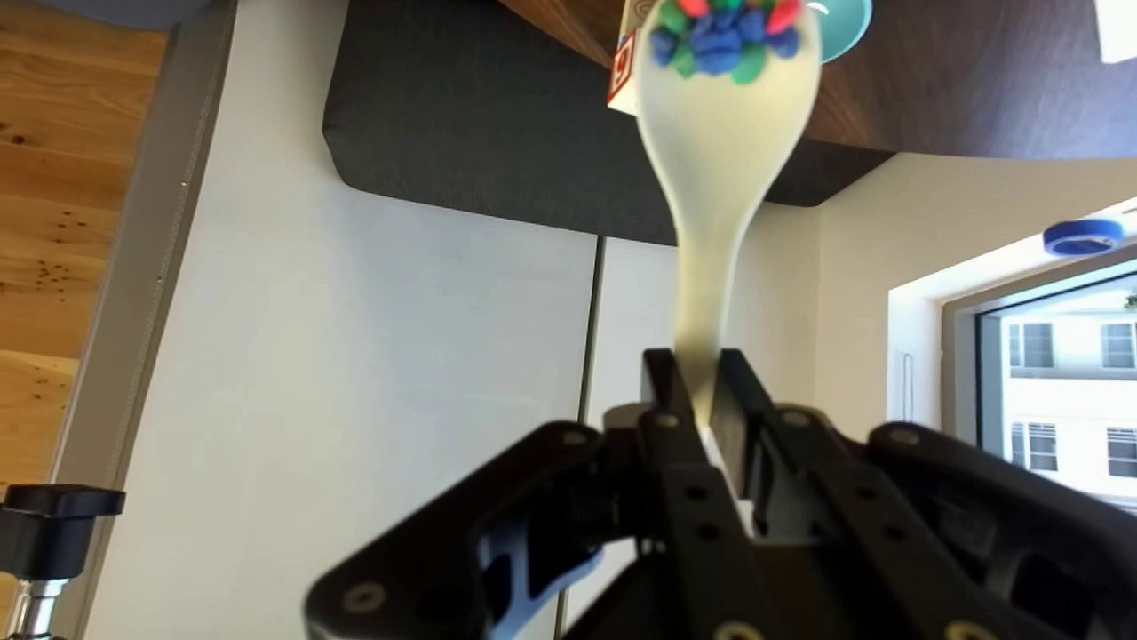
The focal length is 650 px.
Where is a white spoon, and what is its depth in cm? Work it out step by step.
Position in the image: (720, 127)
Endpoints: (706, 428), (726, 73)
Size in pixels = √((726 - 706)² + (428 - 73)²) = 356 px
Real size ≈ 8.7 cm
Depth = focal length × real size / size in pixels = 650 × 8.7 / 356 = 15.9 cm
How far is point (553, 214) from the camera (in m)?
1.541
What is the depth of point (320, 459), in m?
1.482
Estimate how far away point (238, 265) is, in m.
1.540
